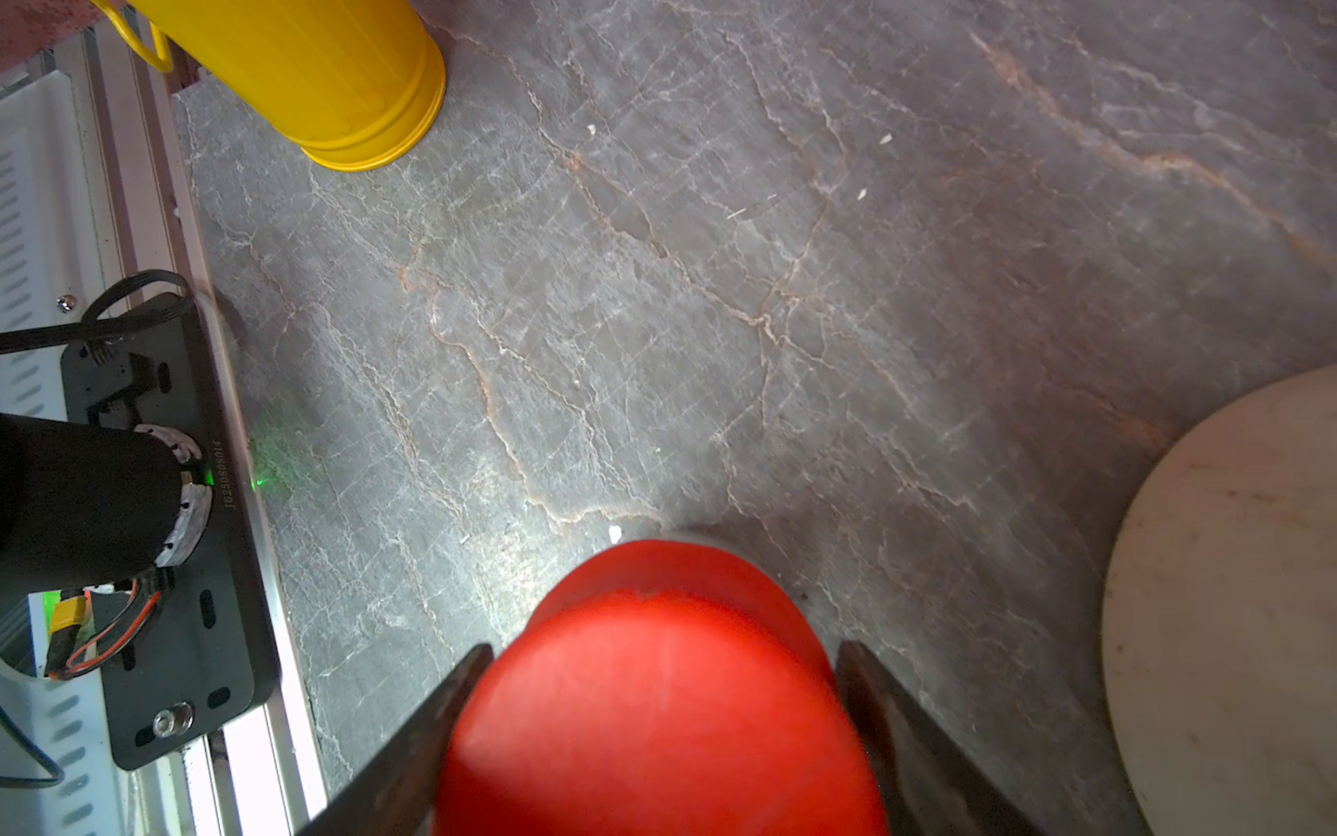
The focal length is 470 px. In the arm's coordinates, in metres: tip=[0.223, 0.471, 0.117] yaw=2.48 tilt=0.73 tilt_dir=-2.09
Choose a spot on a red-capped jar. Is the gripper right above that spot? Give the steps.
Red-capped jar: pixel (654, 730)
Going straight down, the gripper lands at: (663, 677)
Offset right in the picture: about 0.002 m
Offset up in the picture: about 0.000 m
Picture right, in the arm's axes = (cos(yaw), sin(yaw)) = (cos(2.48), sin(2.48)) = (-0.789, 0.614)
Picture up, in the arm's axes = (-sin(yaw), cos(yaw)) = (-0.614, -0.789)
Move = offset right * picture right + offset up * picture up = 0.002 * (-0.789, 0.614) + 0.000 * (-0.614, -0.789) = (-0.002, 0.001) m
New position = tip + move = (0.223, 0.471) + (-0.002, 0.001) = (0.221, 0.472) m
Distance to move = sqrt((-0.002)^2 + 0.001^2) = 0.002 m
Lined up (within 0.02 m)? 0.002 < 0.02, so yes
